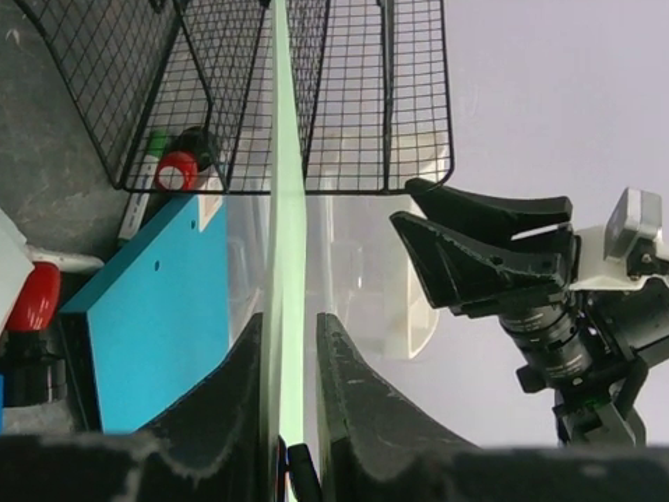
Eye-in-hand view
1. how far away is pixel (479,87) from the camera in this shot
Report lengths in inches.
Around 37.0 in.
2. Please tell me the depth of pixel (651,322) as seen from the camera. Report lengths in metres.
Maybe 0.473 m.
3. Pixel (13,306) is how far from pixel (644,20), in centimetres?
It's about 95.3 cm.
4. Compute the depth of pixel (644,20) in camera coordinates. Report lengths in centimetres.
That's 91.3 cm.
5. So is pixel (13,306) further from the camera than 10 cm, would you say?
yes
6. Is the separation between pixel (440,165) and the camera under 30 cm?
no
